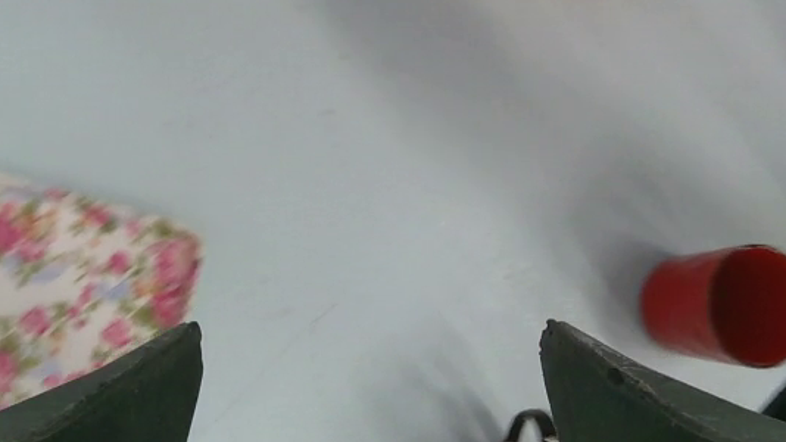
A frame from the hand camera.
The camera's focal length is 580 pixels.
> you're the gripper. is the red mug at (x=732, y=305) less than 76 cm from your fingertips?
yes
